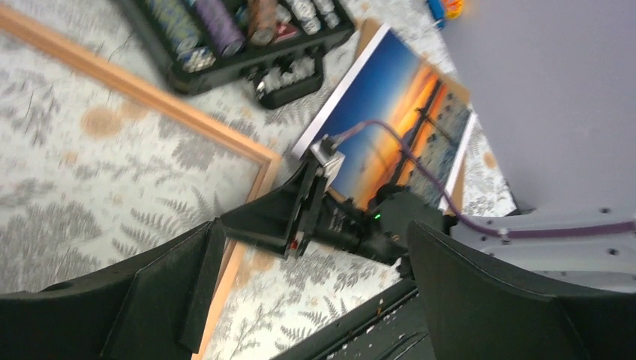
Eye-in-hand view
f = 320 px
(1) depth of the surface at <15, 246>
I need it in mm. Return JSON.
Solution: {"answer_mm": 311}
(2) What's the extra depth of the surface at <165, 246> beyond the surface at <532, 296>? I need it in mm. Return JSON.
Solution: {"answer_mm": 46}
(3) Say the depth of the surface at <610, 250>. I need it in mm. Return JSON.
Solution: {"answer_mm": 253}
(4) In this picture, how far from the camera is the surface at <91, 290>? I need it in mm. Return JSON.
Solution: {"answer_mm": 66}
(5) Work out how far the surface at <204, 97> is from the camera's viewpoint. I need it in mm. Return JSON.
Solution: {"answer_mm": 445}
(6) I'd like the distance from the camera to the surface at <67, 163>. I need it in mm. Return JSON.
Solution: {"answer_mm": 348}
